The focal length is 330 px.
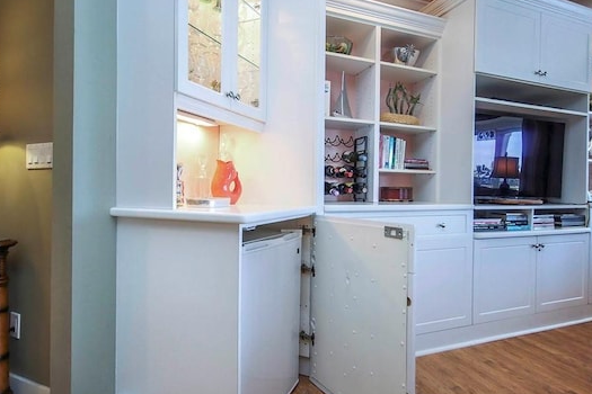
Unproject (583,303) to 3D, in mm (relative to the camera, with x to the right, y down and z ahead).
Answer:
(2315, 857, 2554)

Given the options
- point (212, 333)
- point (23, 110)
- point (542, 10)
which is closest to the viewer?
point (212, 333)

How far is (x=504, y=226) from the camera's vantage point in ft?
7.63

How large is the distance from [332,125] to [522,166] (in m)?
1.57

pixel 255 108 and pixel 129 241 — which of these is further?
pixel 255 108

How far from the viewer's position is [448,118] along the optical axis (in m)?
2.38

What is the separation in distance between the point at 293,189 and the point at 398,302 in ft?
2.76

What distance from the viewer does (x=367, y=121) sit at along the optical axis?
220 centimetres

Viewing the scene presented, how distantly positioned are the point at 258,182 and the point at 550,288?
232cm

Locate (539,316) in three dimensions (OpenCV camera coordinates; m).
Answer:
(1.83, 0.90, 2.41)

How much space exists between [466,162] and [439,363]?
1318mm

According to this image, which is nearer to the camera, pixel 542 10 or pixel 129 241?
pixel 129 241

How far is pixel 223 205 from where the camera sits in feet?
5.33

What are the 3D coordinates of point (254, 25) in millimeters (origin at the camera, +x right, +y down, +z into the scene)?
(-229, -968, 1894)

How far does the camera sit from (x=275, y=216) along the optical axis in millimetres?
1415

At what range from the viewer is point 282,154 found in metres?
1.95

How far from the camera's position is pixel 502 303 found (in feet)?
7.46

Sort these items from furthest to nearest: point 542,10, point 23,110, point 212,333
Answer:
point 542,10, point 23,110, point 212,333

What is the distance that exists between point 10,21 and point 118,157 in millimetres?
926

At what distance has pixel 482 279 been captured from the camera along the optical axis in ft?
7.28

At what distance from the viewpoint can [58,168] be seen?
1391 mm

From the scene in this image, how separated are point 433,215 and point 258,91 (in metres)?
1.33

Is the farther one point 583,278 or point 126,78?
point 583,278
